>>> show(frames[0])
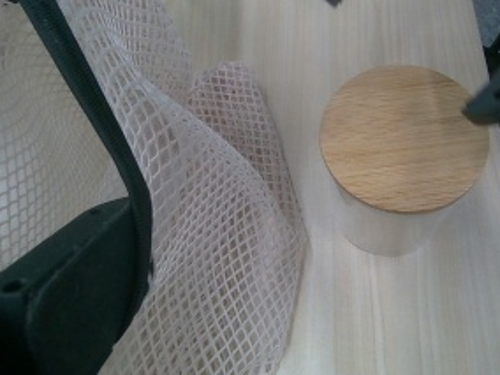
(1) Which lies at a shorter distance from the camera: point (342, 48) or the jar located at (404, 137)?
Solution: jar located at (404, 137)
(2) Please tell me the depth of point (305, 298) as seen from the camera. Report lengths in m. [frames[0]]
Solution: 0.21
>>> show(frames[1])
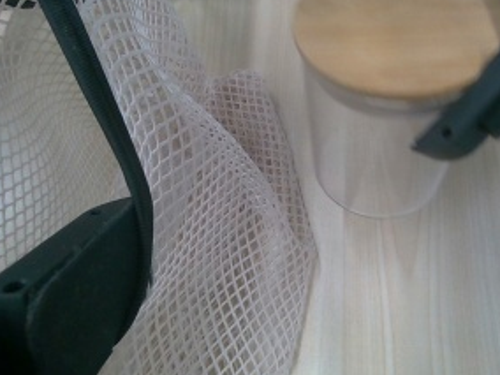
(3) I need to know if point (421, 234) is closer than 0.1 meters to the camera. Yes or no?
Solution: no
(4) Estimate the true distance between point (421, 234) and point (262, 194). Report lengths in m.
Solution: 0.10
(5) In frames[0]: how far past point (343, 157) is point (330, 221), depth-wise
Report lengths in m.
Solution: 0.08
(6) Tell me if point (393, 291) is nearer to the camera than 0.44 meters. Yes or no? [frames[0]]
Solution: yes
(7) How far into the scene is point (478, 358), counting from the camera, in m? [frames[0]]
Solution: 0.18
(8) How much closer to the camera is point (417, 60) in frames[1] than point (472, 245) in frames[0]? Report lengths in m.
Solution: 0.09
